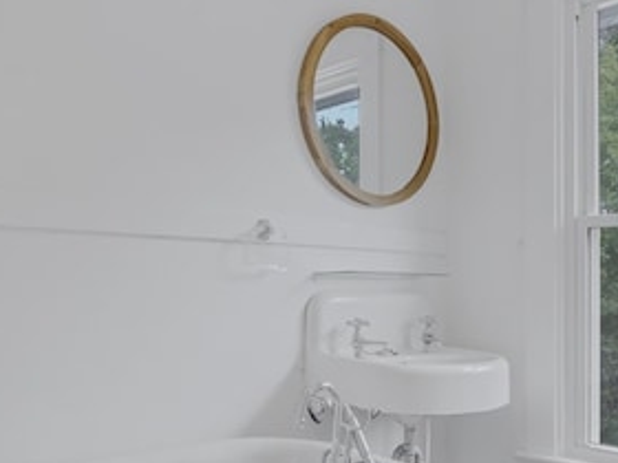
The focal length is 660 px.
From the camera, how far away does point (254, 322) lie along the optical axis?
6.34ft

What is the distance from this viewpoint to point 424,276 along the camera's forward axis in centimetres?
241

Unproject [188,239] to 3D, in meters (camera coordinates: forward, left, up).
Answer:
(1.82, 0.32, -0.03)

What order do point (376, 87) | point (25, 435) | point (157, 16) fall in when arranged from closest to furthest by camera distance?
point (25, 435) → point (157, 16) → point (376, 87)

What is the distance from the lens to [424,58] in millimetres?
2506

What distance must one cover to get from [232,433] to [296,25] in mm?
1259

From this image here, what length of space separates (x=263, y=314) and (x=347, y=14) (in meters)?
1.04

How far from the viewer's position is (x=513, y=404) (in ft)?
7.18

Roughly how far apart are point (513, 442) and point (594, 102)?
3.85 feet

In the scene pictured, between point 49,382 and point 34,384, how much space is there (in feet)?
0.11

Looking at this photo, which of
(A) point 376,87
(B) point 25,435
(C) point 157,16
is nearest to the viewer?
(B) point 25,435

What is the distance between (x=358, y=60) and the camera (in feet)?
7.43

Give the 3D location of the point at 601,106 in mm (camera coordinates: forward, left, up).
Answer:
(2137, -960, 403)

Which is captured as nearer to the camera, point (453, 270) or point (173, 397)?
point (173, 397)

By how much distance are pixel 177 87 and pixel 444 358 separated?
113 centimetres

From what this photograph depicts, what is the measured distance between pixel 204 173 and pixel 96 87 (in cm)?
34

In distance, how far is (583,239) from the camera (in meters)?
2.10

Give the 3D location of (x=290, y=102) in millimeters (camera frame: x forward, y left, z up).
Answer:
(2083, 50, 389)

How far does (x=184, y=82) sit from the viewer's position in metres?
1.87

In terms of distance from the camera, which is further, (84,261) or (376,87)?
(376,87)

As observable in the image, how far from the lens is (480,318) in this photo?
7.68 ft

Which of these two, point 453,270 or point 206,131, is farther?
point 453,270

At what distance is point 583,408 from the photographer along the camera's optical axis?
205cm
